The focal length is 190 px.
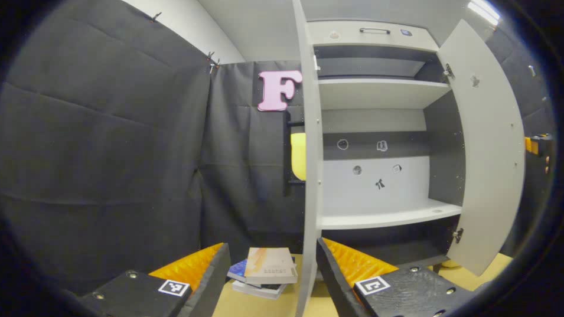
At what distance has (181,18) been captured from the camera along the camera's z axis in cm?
117.7

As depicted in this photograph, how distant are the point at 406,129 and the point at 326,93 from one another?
411 mm

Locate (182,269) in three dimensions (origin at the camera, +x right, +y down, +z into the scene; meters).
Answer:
(-0.063, 0.086, 0.092)

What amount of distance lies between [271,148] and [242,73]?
682 millimetres

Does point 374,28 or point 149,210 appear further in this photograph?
point 149,210

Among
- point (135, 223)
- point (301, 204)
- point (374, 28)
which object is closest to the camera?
point (374, 28)

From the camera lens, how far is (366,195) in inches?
27.79

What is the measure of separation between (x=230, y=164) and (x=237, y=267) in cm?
65.0

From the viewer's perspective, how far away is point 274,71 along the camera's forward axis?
3.919 ft

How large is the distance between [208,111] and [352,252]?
1.239 meters

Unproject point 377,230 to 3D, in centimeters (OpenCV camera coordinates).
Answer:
(40.7, 35.0, 67.6)

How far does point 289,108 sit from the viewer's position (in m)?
1.138

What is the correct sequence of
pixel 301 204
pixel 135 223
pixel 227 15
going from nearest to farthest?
pixel 135 223 → pixel 301 204 → pixel 227 15

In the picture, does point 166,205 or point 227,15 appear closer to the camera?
point 166,205

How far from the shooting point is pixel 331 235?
2.348 ft

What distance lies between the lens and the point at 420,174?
66.4 cm

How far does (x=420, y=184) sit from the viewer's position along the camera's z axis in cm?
66.2

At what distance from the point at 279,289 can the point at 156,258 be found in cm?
62.6

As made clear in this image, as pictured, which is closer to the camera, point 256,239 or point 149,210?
point 149,210

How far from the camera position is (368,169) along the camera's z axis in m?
0.713

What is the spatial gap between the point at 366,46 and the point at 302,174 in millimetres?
761

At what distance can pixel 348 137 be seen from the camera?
0.736 metres

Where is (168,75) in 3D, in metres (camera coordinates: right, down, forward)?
(-0.643, -0.532, 0.837)
